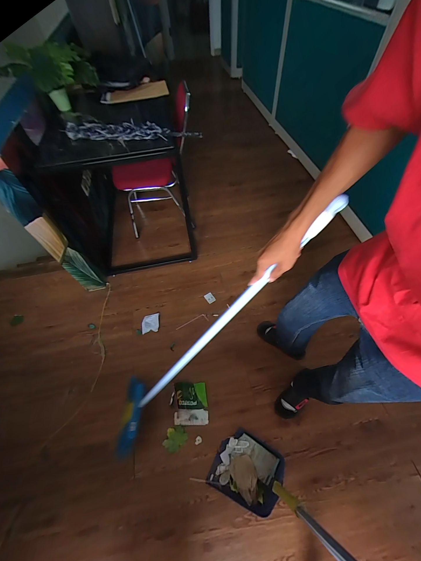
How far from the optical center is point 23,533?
911 millimetres

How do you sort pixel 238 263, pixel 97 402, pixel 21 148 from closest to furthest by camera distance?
pixel 21 148
pixel 97 402
pixel 238 263

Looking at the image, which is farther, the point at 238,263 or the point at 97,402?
the point at 238,263

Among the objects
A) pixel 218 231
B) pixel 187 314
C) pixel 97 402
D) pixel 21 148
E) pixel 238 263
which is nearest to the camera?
pixel 21 148

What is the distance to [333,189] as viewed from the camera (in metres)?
0.389

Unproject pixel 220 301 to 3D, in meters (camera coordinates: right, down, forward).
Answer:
(0.063, 0.142, 1.486)

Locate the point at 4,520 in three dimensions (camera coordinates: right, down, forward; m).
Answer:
(-0.845, 0.989, 0.942)

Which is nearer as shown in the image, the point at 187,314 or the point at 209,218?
the point at 187,314

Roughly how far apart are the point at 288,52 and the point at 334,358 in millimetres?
2475

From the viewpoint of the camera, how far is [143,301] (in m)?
1.519

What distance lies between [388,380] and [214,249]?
1.375 metres

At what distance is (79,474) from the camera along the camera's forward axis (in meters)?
1.012

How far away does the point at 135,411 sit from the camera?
39.68 inches

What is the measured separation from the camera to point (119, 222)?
1.956m

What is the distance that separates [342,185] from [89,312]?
1531mm

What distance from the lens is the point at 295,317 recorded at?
2.603ft

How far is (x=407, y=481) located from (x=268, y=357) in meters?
0.732

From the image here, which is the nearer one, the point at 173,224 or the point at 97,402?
the point at 97,402

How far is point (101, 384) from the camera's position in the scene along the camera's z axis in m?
1.228

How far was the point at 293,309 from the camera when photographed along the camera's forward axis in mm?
780

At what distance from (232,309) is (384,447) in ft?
3.606

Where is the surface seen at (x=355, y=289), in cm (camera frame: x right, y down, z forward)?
(30.6, 2.1, 48.0)

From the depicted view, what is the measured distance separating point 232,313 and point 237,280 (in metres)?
0.993
